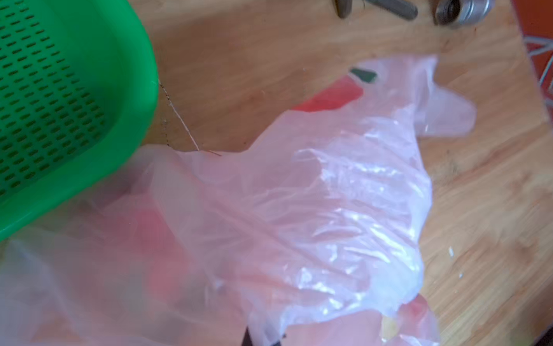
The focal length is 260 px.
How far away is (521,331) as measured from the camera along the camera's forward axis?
0.40 m

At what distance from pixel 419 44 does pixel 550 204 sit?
333 mm

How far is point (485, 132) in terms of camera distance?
413 millimetres

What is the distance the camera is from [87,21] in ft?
0.57

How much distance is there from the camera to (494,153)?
0.41 m

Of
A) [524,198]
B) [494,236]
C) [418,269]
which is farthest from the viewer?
[524,198]

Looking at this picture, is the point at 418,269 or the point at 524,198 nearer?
the point at 418,269

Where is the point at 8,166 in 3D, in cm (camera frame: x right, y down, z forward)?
(-21.5, -0.5, 19.6)

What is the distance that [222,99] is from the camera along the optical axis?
271 millimetres

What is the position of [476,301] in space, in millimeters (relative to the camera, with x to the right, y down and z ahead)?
(273, 167, 370)

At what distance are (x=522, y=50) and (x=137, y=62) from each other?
58.7 centimetres

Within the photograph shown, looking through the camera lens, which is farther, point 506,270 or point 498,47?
point 498,47

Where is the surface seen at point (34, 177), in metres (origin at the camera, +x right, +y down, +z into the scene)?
(-0.199, 0.004, 0.202)

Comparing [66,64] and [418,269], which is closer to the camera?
[418,269]

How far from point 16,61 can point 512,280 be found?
0.64 m

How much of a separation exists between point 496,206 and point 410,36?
262 millimetres

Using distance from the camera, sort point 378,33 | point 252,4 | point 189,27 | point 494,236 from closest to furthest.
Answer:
point 189,27 < point 252,4 < point 378,33 < point 494,236

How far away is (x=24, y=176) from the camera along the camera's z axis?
0.20 m

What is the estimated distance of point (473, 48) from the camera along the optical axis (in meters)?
0.42

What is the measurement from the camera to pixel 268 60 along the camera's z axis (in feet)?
0.97

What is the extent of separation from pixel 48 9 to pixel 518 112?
62.1 centimetres

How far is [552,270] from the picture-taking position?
435 mm

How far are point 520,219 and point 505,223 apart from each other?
34 mm
